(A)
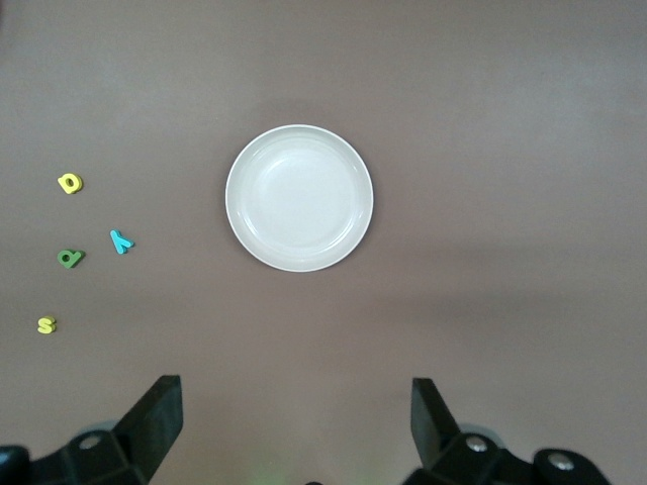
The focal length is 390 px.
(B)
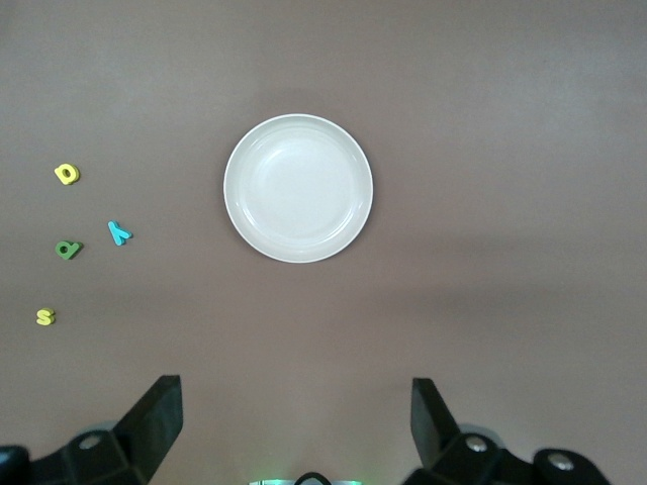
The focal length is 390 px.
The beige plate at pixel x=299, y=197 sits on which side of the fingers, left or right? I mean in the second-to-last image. Left
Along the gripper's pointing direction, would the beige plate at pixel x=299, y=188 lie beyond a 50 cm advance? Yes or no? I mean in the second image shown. No
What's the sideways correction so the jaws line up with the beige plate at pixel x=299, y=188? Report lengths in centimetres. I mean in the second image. 2.2 cm left
